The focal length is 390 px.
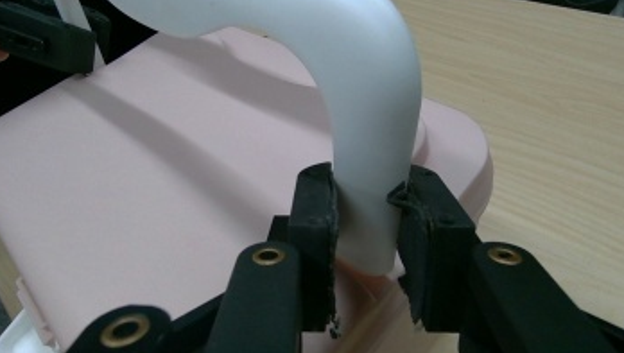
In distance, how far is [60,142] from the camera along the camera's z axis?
0.598 feet

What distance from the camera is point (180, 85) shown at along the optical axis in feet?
0.678

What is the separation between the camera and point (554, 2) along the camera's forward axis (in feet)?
5.092

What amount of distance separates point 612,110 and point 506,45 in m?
0.132

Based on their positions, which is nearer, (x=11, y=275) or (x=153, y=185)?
(x=153, y=185)

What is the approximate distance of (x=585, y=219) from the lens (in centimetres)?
26.6

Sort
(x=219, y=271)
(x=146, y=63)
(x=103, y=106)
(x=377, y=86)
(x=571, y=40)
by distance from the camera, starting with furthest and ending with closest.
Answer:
(x=571, y=40)
(x=146, y=63)
(x=103, y=106)
(x=219, y=271)
(x=377, y=86)

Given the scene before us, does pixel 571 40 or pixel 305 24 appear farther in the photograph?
pixel 571 40

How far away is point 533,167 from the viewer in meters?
0.302

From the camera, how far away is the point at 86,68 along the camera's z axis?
0.679ft

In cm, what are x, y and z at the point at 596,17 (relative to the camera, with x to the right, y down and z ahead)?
(32.0, -17.9, 41.6)

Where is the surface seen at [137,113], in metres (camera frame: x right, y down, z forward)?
(-0.085, -0.031, 0.193)

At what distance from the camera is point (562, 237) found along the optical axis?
0.261 m

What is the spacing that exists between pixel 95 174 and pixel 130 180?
0.65 inches

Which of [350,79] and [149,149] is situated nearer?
[350,79]

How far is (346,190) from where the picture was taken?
90 mm

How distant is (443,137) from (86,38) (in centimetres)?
18.1

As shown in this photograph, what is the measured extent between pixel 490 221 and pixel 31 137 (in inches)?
11.13

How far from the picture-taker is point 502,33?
16.83 inches

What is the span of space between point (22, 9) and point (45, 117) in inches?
1.96

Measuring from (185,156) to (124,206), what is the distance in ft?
0.109

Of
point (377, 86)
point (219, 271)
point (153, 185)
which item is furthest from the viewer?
point (153, 185)

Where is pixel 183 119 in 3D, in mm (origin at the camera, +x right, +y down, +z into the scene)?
(-61, -27, 188)
